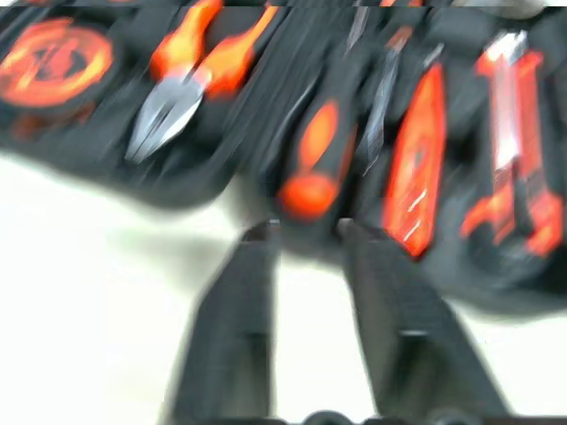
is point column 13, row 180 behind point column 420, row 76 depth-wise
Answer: No
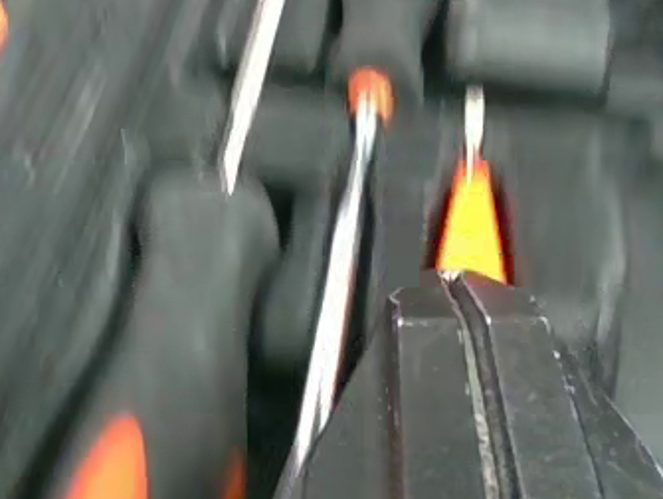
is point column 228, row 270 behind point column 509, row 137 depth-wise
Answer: No
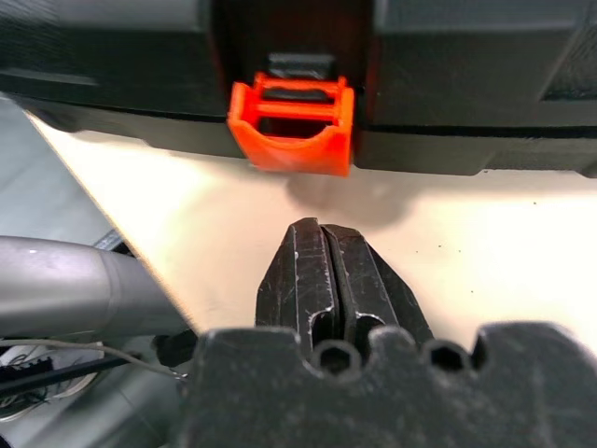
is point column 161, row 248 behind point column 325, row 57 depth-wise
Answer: Yes
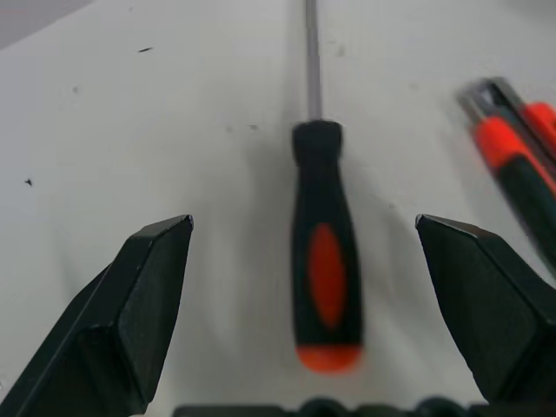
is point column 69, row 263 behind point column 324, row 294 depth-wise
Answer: Yes
